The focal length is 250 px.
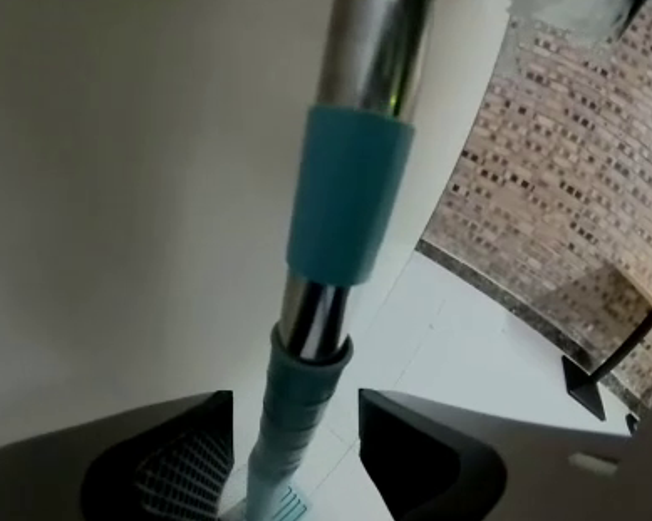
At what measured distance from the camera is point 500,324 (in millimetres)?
1637

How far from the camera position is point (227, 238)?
12.3 cm

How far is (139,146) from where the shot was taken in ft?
0.220

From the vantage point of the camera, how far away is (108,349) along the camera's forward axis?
0.310 feet

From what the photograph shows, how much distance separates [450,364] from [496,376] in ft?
1.150

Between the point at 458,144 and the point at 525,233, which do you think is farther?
the point at 525,233

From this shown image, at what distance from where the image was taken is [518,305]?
1748 mm

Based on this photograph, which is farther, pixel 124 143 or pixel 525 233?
pixel 525 233

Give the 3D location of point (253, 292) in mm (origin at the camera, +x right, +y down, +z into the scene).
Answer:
(-51, 22, 171)

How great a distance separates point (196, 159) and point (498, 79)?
209.2cm

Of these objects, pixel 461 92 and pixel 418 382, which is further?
pixel 418 382

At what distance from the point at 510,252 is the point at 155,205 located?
214.9 cm

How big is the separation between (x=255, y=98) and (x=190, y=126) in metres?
0.030

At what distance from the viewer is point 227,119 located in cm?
8.7

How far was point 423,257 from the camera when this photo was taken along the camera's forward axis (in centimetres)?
189.2

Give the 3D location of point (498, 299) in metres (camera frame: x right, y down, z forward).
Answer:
(1.393, 0.300, 1.836)

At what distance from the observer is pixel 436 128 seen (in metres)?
0.273
